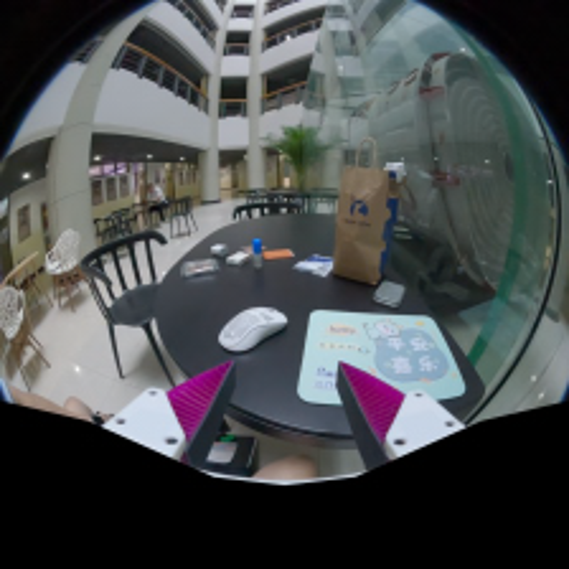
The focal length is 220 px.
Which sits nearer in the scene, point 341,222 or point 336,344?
point 336,344

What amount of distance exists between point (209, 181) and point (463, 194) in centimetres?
752.0

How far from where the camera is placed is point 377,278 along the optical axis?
52.7cm

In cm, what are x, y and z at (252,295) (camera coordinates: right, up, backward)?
(-7.3, -2.8, -50.0)

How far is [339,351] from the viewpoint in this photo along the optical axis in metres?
0.33

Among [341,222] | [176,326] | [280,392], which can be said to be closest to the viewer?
[280,392]

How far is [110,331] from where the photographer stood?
95.7 centimetres

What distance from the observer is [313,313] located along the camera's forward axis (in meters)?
0.43

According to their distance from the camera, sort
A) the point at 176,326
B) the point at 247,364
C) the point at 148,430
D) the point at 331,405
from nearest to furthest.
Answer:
the point at 148,430
the point at 331,405
the point at 247,364
the point at 176,326

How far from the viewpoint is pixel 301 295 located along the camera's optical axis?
0.50m

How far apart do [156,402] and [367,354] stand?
1.014 feet

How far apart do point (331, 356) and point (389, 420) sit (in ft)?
0.82

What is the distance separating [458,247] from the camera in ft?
3.77

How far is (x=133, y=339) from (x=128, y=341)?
0.180ft

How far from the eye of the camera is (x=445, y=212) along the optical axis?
115.9 centimetres

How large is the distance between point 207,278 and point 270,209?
1603 millimetres

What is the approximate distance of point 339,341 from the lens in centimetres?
35.4

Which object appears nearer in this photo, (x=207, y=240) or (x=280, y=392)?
(x=280, y=392)

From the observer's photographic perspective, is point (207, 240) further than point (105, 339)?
No

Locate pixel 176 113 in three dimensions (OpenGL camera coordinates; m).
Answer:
(-2.998, 4.718, -4.132)

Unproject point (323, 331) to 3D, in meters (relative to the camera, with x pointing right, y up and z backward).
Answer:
(0.068, -0.084, -0.380)

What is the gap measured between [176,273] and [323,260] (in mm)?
460

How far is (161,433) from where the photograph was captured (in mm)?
63
